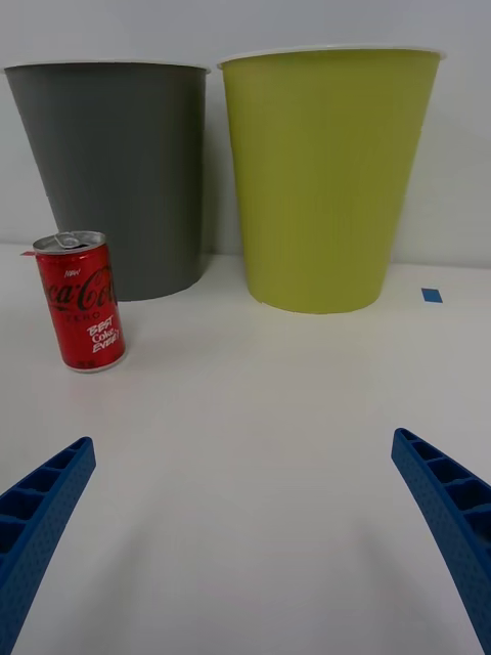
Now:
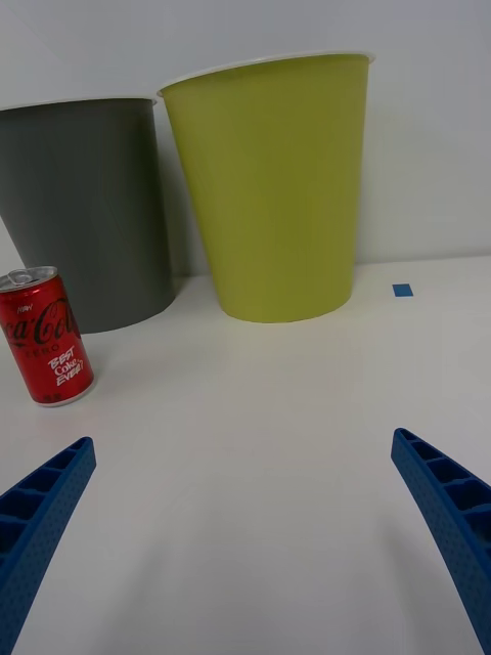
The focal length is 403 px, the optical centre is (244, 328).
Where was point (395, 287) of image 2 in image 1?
[424, 291]
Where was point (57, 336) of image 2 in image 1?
[100, 304]
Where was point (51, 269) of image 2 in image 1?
[97, 235]
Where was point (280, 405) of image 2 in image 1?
[315, 398]
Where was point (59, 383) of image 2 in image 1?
[95, 350]
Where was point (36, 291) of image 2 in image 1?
[83, 256]
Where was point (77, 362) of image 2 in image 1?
[114, 332]
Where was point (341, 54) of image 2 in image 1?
[418, 50]
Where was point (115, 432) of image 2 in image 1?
[150, 406]
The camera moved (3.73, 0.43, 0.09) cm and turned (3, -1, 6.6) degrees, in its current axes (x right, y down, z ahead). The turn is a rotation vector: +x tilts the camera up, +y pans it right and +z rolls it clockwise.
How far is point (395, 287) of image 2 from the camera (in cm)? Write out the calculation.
Same point in image 1: (424, 291)
Lens distortion: small
Without the rotation = (424, 291) rotated by (-3, 1, -6.6) degrees = (427, 291)
Parallax in x = 427 - 395 = 32 px
Pixels from centre = 427 - 244 = 183 px
Depth = (focal length * move right - pixels from centre * move ahead) / parallax = (403 * 3.73 - 183 * 0.09) / 32 = (1503.19 - 16.47) / 32 = 1486.72 / 32 = 46.5 cm
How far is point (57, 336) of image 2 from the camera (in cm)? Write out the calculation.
Same point in image 1: (100, 304)
Lens distortion: small
Without the rotation = (100, 304) rotated by (-3, 1, -6.6) degrees = (107, 341)
Parallax in x = 107 - 57 = 50 px
Pixels from centre = 107 - 244 = -137 px
Depth = (focal length * move right - pixels from centre * move ahead) / parallax = (403 * 3.73 - (-137) * 0.09) / 50 = (1503.19 - (-12.33)) / 50 = 1515.52 / 50 = 30.3 cm
